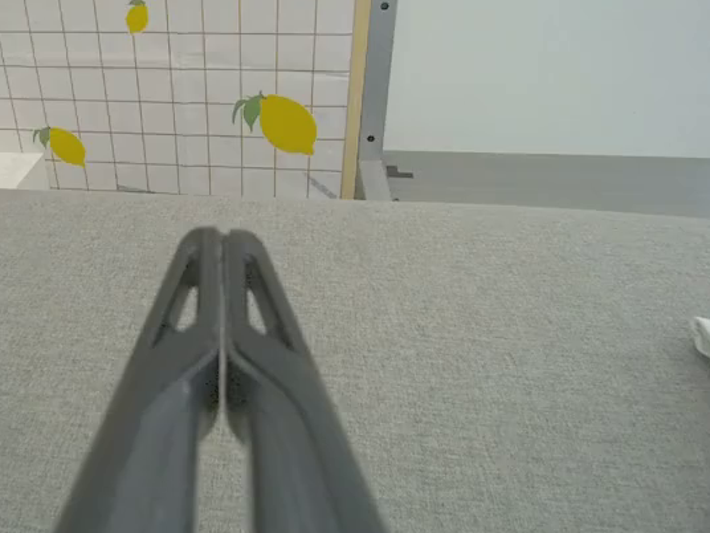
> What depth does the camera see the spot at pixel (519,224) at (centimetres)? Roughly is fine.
About 45 centimetres
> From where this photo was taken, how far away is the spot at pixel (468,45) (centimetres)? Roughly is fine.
About 105 centimetres
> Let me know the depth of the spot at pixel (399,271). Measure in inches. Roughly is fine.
About 15 inches
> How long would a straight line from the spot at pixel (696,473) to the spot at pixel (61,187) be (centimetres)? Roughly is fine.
About 90 centimetres
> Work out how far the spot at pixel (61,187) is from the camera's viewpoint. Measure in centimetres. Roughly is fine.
About 95 centimetres
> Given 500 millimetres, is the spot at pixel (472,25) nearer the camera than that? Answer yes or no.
No
